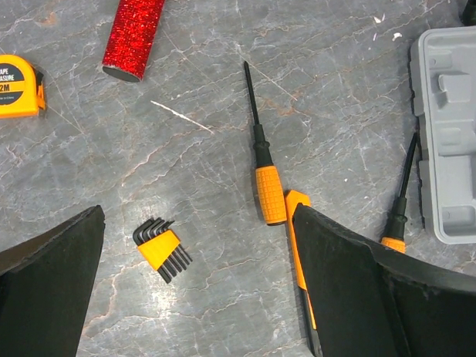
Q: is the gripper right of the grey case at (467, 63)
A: Nope.
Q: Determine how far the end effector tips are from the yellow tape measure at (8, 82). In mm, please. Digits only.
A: 264
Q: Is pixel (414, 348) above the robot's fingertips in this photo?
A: Nope.
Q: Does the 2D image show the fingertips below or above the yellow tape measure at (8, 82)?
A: Below.
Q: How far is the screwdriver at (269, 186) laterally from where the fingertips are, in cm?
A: 6.3 right
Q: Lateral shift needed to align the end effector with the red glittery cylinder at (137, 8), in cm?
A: 5.7 left
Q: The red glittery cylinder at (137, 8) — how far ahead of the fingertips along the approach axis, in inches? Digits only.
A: 8.9
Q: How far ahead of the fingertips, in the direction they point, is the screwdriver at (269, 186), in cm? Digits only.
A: 10.5
